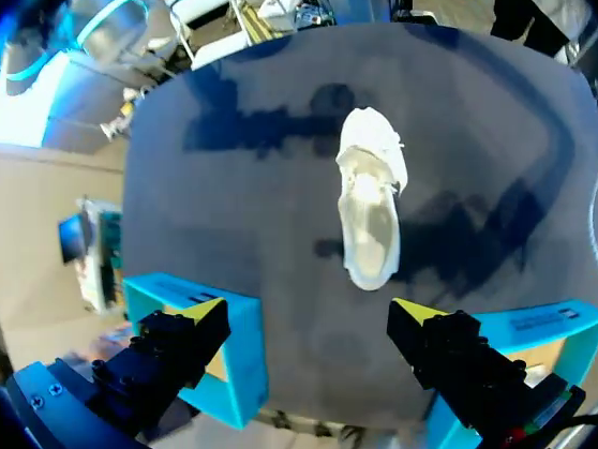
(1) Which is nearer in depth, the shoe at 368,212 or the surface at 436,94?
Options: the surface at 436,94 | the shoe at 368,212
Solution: the shoe at 368,212
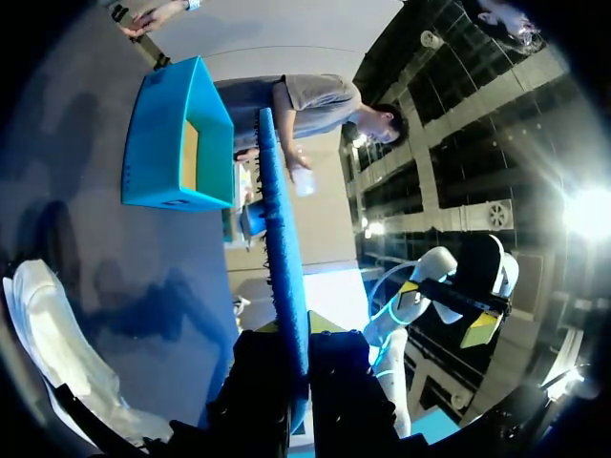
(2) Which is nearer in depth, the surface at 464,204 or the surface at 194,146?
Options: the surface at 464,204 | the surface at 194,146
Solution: the surface at 194,146
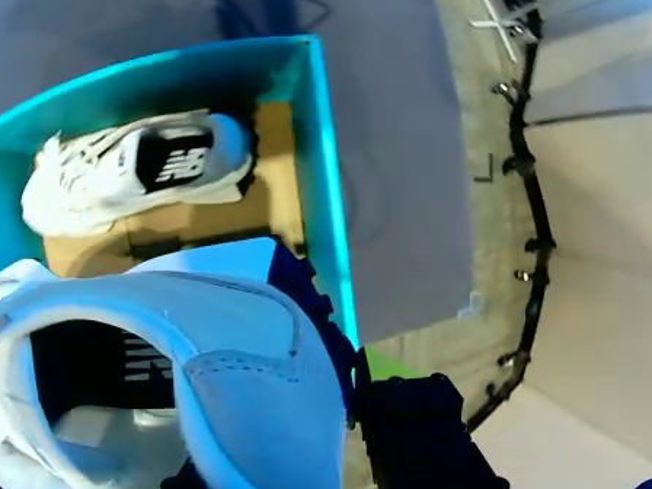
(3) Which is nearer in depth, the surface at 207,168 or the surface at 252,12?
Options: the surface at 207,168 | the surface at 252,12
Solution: the surface at 207,168
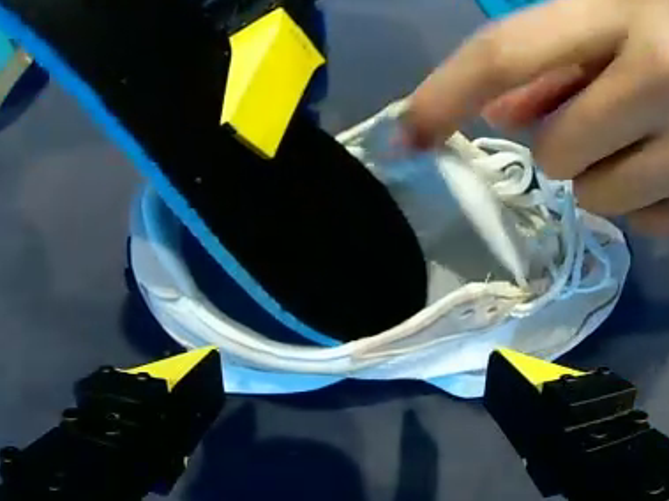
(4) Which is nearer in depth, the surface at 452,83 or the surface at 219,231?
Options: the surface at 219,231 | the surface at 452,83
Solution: the surface at 219,231
